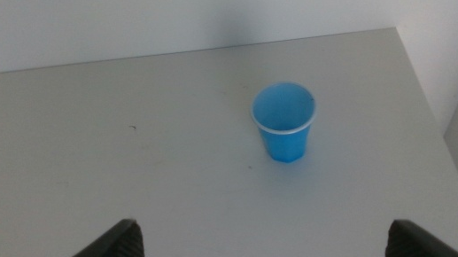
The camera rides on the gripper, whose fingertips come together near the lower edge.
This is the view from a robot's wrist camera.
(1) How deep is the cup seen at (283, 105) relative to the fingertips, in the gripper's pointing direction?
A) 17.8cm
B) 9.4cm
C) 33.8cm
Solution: C
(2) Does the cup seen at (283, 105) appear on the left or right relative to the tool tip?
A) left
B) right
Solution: B
